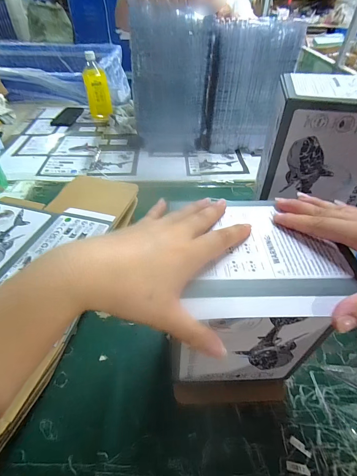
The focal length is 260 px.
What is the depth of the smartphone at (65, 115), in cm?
100.8
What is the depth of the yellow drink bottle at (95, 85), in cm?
92.3
